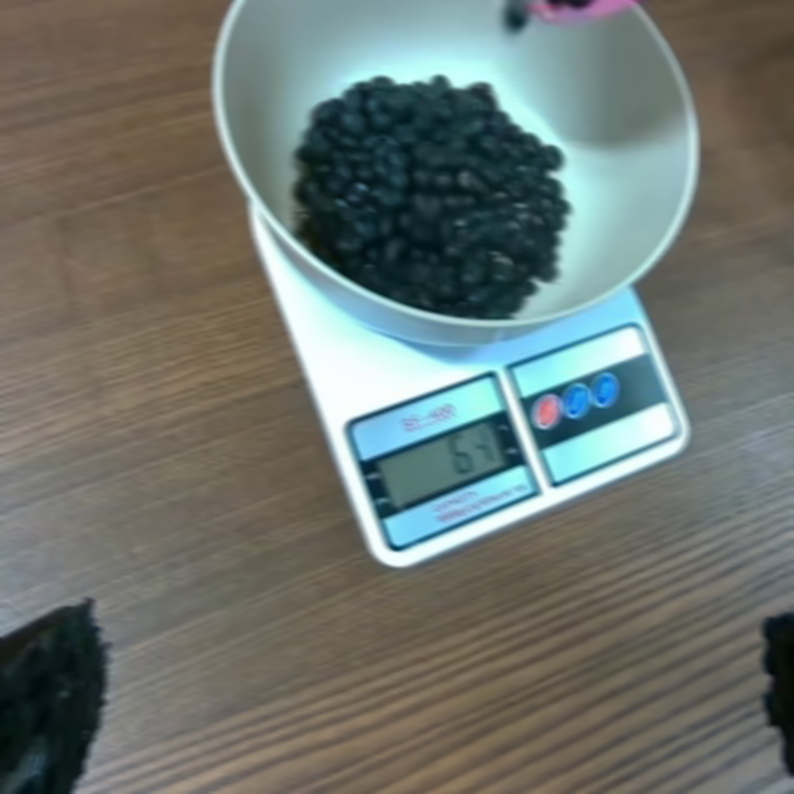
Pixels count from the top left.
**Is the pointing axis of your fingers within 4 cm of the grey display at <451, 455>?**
no

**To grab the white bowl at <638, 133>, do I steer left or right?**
right

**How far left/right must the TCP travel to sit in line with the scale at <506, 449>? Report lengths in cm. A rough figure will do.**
right 2 cm

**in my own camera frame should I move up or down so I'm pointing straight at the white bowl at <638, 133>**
up

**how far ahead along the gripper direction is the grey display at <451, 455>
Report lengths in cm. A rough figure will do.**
18 cm

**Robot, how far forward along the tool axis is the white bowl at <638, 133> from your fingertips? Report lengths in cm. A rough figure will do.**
23 cm

